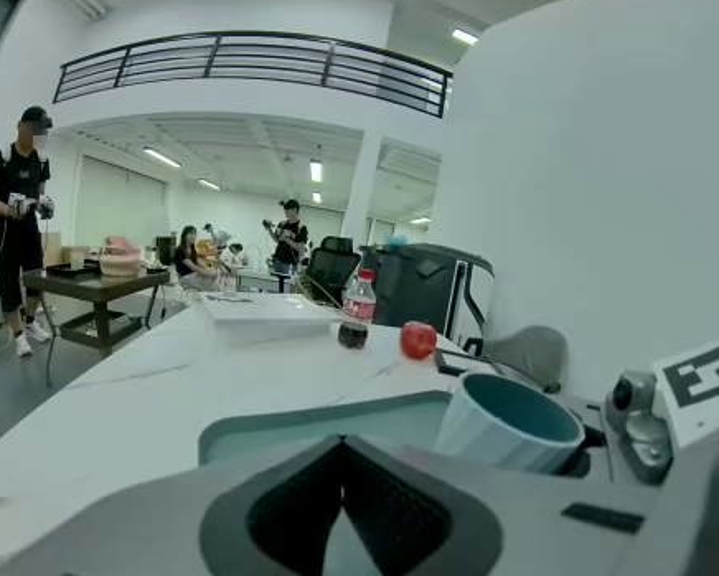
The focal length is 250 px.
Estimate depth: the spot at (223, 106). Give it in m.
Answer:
~2.360 metres
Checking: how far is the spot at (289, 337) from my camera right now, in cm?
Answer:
~47.2 centimetres
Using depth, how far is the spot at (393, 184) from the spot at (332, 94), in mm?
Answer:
~2226 millimetres
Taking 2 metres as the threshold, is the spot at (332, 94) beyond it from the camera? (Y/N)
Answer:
Y
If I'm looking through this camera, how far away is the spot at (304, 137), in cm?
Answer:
~311.5 centimetres
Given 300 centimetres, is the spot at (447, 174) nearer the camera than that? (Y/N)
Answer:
Y
